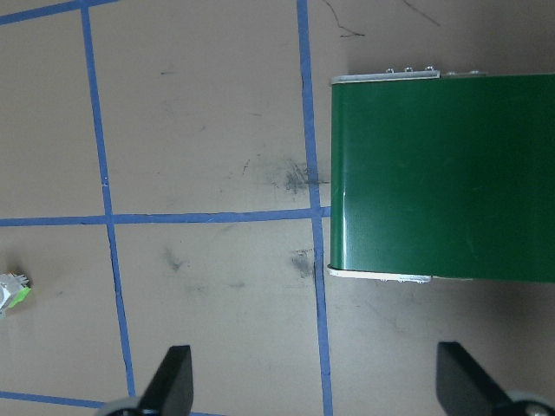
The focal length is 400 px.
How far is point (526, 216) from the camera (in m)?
0.291
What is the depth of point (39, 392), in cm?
53.2
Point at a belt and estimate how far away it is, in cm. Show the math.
Location: (443, 173)
Edges: (441, 76), (441, 276)
Apparent size = 276 − 76 = 200 px
Real size ≈ 15.1 cm
Depth = focal length × real size ÷ apparent size = 400 × 15.1 ÷ 200 = 30.2 cm
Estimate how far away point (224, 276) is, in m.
0.439
